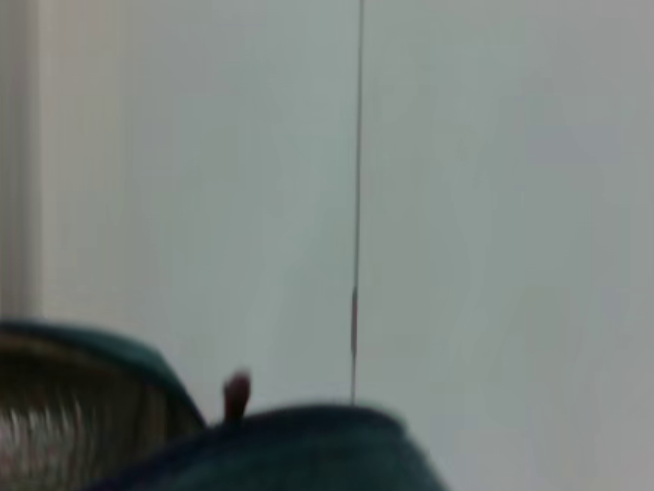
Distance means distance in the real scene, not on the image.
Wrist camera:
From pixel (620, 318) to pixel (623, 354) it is 0.6 inches.
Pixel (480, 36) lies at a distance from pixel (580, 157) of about 3.1 inches.
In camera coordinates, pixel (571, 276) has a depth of 16.2 inches.
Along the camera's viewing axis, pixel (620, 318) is 15.6 inches out.
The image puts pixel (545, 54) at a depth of 15.9 inches.
